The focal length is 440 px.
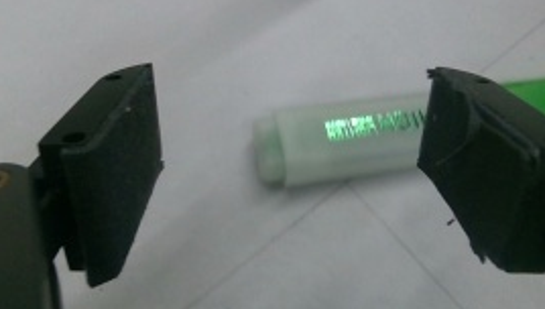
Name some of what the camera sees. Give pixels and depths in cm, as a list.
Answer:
- pale barrel (350, 139): 13.9 cm

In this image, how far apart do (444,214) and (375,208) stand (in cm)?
2.3

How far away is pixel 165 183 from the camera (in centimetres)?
14.3

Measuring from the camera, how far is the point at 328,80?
0.537ft

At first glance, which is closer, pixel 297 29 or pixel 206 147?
pixel 206 147

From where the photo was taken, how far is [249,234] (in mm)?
139

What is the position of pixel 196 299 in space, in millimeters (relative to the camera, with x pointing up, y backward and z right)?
(-42, -130, -22)

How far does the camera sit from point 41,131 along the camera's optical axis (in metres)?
0.15

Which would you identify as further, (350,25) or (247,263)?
(350,25)

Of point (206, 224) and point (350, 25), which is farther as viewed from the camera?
point (350, 25)

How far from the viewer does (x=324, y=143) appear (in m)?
0.14

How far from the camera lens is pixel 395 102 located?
147 mm

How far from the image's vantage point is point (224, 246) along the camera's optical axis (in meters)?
0.14

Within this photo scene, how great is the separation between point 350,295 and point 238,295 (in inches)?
1.31

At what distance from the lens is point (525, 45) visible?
7.00 inches

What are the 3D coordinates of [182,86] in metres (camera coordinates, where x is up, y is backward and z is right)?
(0.025, -0.158, -0.033)

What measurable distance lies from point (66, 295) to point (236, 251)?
0.05 meters

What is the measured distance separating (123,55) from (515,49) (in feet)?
0.50
